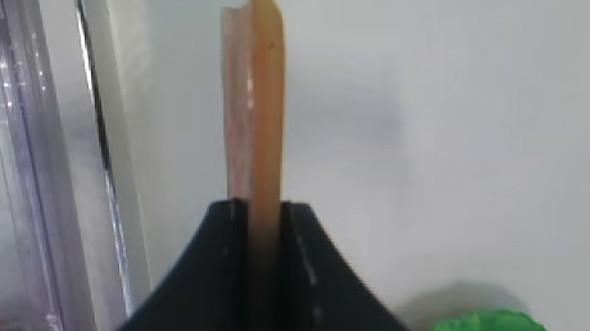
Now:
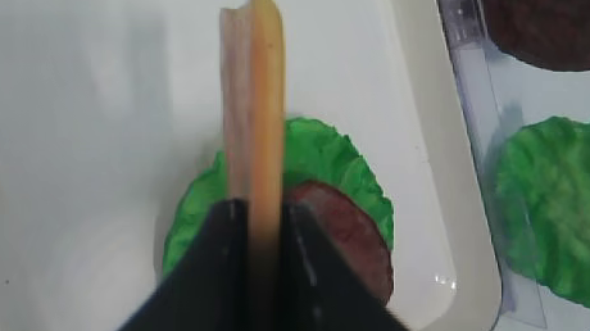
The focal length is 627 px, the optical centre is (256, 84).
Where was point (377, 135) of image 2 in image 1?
[582, 316]
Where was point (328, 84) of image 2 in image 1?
[539, 257]
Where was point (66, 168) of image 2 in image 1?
hidden
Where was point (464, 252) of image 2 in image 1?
out of view
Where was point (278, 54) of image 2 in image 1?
moved
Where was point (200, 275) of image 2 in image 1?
on the gripper
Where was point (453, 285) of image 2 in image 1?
out of view
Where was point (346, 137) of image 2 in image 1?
out of view
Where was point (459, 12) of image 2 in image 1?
out of view
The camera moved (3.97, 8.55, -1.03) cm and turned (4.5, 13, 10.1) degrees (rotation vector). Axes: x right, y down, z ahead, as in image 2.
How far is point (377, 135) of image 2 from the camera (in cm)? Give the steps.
Match in image 1: (582, 316)
Lens distortion: small
With the camera's turn undone = (582, 316) rotated by (-4.5, -13, -10.1) degrees = (461, 304)
Parallax in y = 304 - 135 = 169 px
Pixels from centre = 304 - 84 = 220 px
Depth = (focal length · move down - pixels from centre · move ahead) / parallax = (627 · 8.55 - 220 · (-1.03)) / 169 = (5360.85 - (-226.6)) / 169 = 5587.45 / 169 = 33.1 cm
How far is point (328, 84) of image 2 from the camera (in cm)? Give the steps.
Match in image 1: (539, 257)
Lens distortion: small
With the camera's turn undone = (539, 257) rotated by (-4.5, -13, -10.1) degrees = (414, 258)
Parallax in y = 258 - 84 = 174 px
Pixels from centre = 258 - 84 = 174 px
Depth = (focal length · move down - pixels from centre · move ahead) / parallax = (627 · 8.55 - 174 · (-1.03)) / 174 = (5360.85 - (-179.22)) / 174 = 5540.07 / 174 = 31.8 cm
